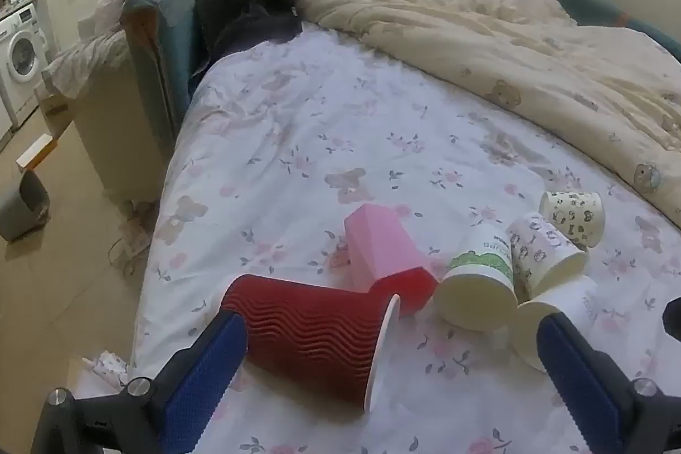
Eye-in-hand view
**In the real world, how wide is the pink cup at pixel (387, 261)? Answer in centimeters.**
6.0 centimeters

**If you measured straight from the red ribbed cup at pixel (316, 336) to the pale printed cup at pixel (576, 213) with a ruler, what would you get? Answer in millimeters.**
311 millimeters

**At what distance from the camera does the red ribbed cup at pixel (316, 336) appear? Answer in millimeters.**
201 millimeters

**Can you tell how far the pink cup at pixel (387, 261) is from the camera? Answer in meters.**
0.265 meters

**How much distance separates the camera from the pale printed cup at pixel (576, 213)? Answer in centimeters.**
35.4 centimeters

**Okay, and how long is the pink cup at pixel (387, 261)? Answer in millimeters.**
108 millimeters

